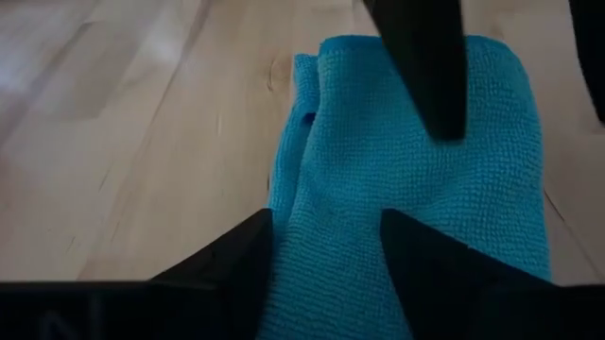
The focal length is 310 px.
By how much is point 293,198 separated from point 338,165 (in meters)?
0.023

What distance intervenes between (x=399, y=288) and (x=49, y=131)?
0.246 metres

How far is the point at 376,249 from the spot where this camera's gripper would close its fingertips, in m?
0.018

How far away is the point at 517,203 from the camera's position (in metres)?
0.105

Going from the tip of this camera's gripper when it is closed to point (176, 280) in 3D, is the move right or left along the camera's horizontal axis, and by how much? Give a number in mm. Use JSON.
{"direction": "left", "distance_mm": 35}

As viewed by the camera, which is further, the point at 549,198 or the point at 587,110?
the point at 587,110

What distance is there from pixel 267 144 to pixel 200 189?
0.043 metres

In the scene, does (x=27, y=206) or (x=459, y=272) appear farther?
(x=27, y=206)

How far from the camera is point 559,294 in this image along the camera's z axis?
0.041 metres

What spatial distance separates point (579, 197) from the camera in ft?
0.404

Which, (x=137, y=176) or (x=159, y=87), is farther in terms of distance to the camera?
(x=159, y=87)

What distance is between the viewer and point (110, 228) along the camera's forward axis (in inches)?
5.96

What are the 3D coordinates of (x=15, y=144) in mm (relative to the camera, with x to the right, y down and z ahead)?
(-198, -19, 208)

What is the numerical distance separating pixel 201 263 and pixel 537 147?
118 millimetres

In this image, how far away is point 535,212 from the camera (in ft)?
0.345

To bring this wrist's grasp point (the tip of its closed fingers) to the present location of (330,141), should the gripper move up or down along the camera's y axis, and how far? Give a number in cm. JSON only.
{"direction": "up", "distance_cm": 3.2}

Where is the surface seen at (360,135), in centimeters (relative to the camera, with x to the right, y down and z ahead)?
(2.3, -1.6, 12.8)

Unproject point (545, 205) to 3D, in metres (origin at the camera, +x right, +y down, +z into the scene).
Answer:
(0.099, 0.013, 0.124)

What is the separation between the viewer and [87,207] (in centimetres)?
16.3

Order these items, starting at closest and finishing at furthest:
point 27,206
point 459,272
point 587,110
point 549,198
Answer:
point 459,272 < point 549,198 < point 587,110 < point 27,206

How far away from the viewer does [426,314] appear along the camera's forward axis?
0.248 feet

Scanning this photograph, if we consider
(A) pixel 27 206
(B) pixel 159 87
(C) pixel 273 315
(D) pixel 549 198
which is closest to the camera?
(C) pixel 273 315

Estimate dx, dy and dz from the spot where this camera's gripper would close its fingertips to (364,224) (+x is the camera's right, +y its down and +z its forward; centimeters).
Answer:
(1.2, 0.0, 0.5)

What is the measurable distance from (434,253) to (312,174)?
6.2cm

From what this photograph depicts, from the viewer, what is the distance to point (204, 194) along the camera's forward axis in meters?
0.155

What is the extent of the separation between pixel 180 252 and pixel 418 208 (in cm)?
10.3

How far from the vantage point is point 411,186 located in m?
0.116
